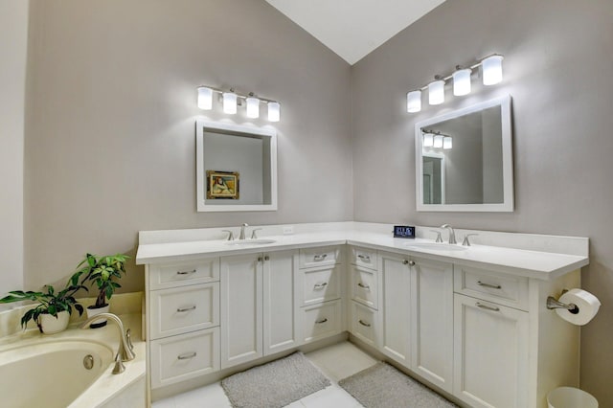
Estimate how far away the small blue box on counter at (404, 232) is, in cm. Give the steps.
Endpoints: (392, 231), (415, 232)
True span ≈ 19.1 cm
Span in the image = √((415 - 392)² + (232 - 231)²) = 23 px
Focal length ≈ 280 px
Distance = focal length × true span / span in the image = 280 × 19.1 / 23 = 232.5 cm
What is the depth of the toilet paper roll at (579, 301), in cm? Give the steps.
Endpoints: (559, 297), (595, 316)
True span ≈ 17.7 cm
Span in the image = √((595 - 559)² + (316 - 297)²) = 41 px
Distance = focal length × true span / span in the image = 280 × 17.7 / 41 = 120.9 cm
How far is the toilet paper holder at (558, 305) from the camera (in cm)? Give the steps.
Endpoints: (546, 307), (578, 307)
True span ≈ 14.2 cm
Span in the image = 578 - 546 = 32 px
Distance = focal length × true span / span in the image = 280 × 14.2 / 32 = 124.2 cm
